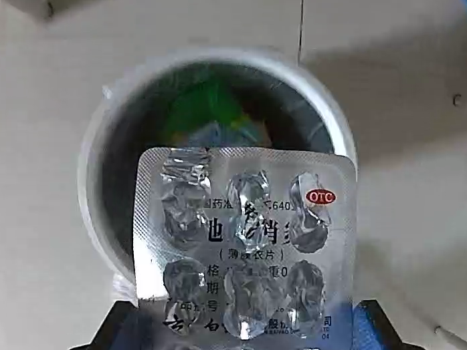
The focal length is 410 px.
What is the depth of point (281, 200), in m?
0.102
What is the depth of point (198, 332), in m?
0.105
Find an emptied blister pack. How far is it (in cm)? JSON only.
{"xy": [243, 236], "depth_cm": 10.2}
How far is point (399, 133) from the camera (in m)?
0.687
